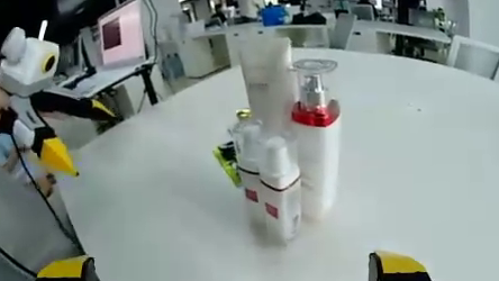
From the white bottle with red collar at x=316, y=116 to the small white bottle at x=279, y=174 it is 57 millimetres.
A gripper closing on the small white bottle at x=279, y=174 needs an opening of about 33 millimetres.
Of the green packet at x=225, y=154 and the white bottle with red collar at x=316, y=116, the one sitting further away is the green packet.
